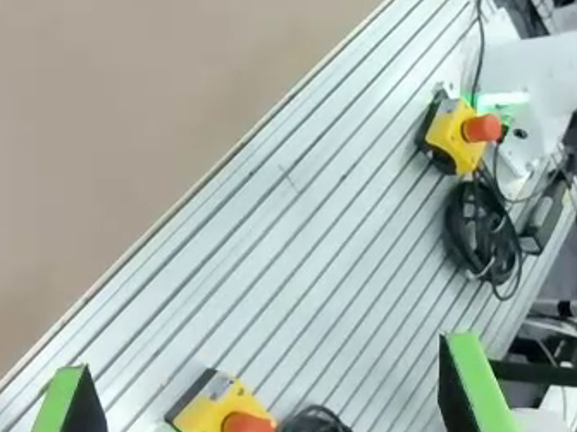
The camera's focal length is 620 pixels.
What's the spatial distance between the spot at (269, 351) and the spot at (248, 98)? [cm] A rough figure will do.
31
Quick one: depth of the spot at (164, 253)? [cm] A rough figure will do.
62
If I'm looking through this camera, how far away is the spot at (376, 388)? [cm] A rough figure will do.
80
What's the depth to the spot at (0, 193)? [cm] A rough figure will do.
39
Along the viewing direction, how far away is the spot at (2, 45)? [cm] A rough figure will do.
39
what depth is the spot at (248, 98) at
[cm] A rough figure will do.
51
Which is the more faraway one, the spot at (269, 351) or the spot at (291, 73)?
spot at (269, 351)
